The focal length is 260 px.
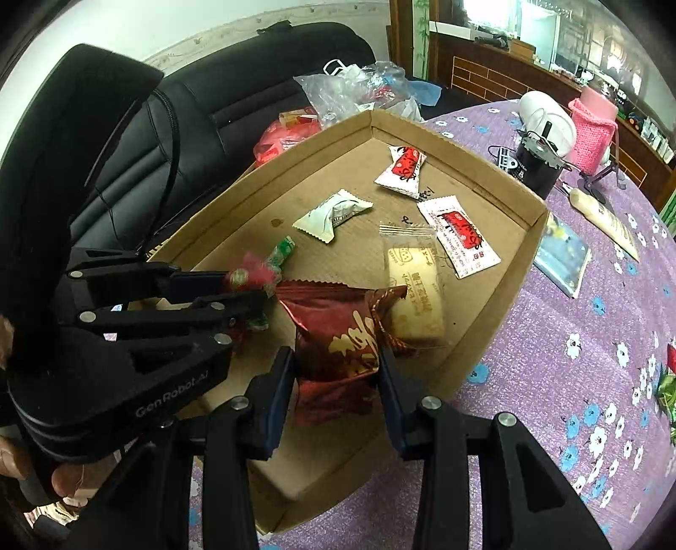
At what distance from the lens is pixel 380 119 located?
8.86 inches

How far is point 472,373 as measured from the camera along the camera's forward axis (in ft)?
0.477

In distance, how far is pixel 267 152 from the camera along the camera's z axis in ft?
2.242

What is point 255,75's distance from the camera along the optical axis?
689mm

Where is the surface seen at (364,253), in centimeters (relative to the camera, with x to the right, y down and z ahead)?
(2.1, -2.3, 18.3)

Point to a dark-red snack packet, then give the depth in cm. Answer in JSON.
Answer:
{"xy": [338, 338], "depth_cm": 10.3}

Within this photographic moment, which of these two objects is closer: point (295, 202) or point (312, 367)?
point (312, 367)

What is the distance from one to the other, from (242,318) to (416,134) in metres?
0.219

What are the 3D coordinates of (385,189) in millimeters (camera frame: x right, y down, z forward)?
(43, -83, 210)

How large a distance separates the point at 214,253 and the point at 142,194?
0.763 meters

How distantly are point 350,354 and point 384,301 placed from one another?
38 millimetres

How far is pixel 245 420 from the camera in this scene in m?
0.070

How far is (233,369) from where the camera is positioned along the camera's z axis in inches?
6.15

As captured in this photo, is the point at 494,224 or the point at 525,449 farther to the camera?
the point at 494,224

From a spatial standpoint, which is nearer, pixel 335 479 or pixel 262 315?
pixel 335 479

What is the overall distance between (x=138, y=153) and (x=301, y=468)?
0.963 meters

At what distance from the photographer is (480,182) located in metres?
0.192

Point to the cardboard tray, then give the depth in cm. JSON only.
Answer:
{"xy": [464, 165], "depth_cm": 19.3}

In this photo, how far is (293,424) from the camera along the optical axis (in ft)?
0.458
